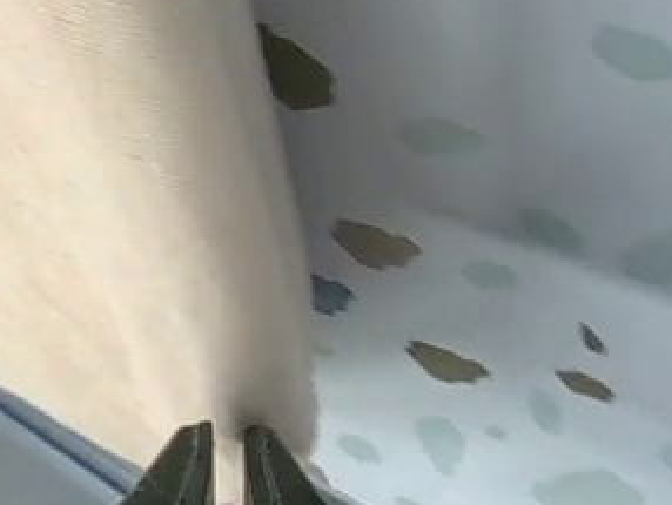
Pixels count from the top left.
How far does the spot at pixel (511, 102) lie from the point of view of this shot?
A. 0.069 metres B. 0.144 metres
B
How far into the scene is the spot at pixel (346, 116), counting from the camera?
A. 0.084 metres B. 0.118 metres C. 0.167 metres
C
Can you tell me whether the spot at pixel (22, 452) or the spot at pixel (59, 376) is closer to the camera?
A. the spot at pixel (59, 376) B. the spot at pixel (22, 452)
A
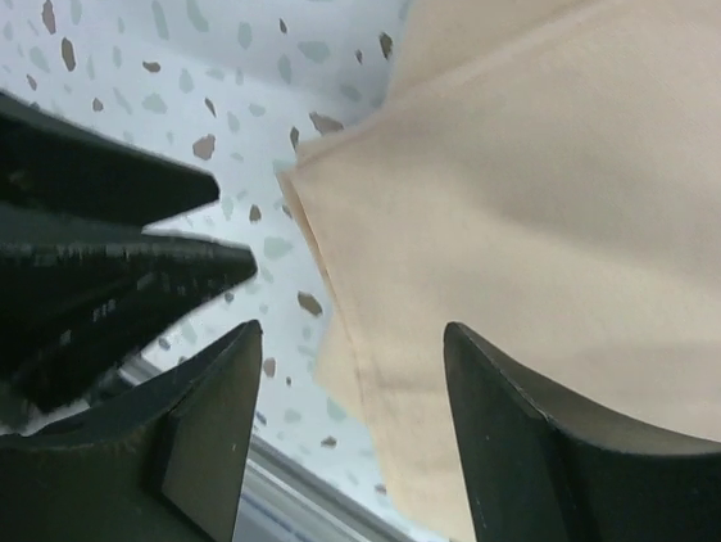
How far does the spot at pixel (701, 284) lie from the point of view of this shot?
A. 0.810 metres B. 0.078 metres C. 0.170 metres D. 0.371 metres
C
How far into the scene is the spot at pixel (22, 374), counting from the camera?
A. 0.203 metres B. 0.138 metres C. 0.298 metres
B
Can you tell me whether the spot at pixel (137, 174) or the spot at pixel (626, 81) is closer to the camera?
A. the spot at pixel (626, 81) B. the spot at pixel (137, 174)
A
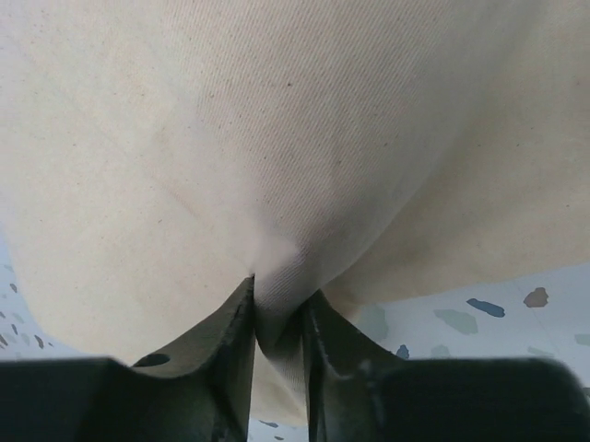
How far does the spot at pixel (559, 171) lie from the point of view of this shot?
A. 0.214 metres B. 0.117 metres
B
How far into the scene is the spot at pixel (377, 63), counting from the camera?
A. 0.086 metres B. 0.354 metres C. 0.174 metres
A
Can you tell me whether the spot at pixel (386, 361) or the spot at pixel (540, 34) is closer to the camera?
A. the spot at pixel (540, 34) B. the spot at pixel (386, 361)
B
